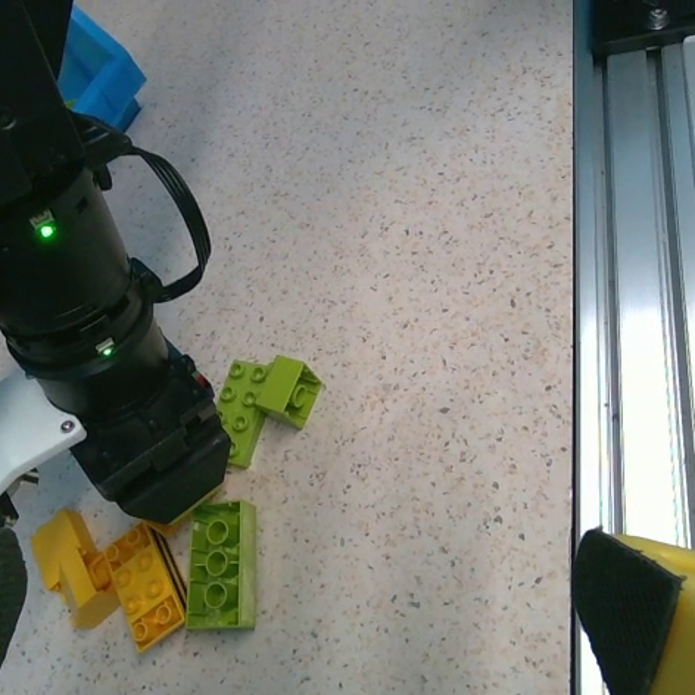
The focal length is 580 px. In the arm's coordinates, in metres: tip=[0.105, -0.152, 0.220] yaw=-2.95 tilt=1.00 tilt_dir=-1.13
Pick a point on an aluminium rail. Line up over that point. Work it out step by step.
Aluminium rail: at (657, 293)
Where the gripper would land: (461, 620)
Offset right in the picture ≈ 0.119 m
Offset up in the picture ≈ 0.152 m
Picture right, in the arm's axes = (cos(yaw), sin(yaw)) = (cos(-2.95), sin(-2.95)) = (-0.982, -0.190)
Picture up, in the arm's axes = (-sin(yaw), cos(yaw)) = (0.190, -0.982)
Move = offset right · picture right + offset up · picture up = 0.119 · (-0.982, -0.190) + 0.152 · (0.190, -0.982) = (-0.088, -0.172) m
New position = tip + move = (0.105, -0.152) + (-0.088, -0.172) = (0.017, -0.324) m
Distance to move = √((-0.088)² + (-0.172)²) = 0.193 m
Lined up before the move (within 0.02 m)? 0.193 ≥ 0.02, so no
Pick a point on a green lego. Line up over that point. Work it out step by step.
Green lego: at (220, 564)
Where the gripper would land: (461, 620)
Offset right in the picture ≈ -0.122 m
Offset up in the picture ≈ 0.029 m
Picture right, in the arm's axes = (cos(yaw), sin(yaw)) = (cos(-2.95), sin(-2.95)) = (-0.982, -0.190)
Picture up, in the arm's axes = (-sin(yaw), cos(yaw)) = (0.190, -0.982)
Move = offset right · picture right + offset up · picture up = -0.122 · (-0.982, -0.190) + 0.029 · (0.190, -0.982) = (0.125, -0.005) m
New position = tip + move = (0.105, -0.152) + (0.125, -0.005) = (0.230, -0.157) m
Distance to move = √(0.125² + (-0.005)²) = 0.125 m
Lined up before the move (within 0.02 m)? 0.125 ≥ 0.02, so no
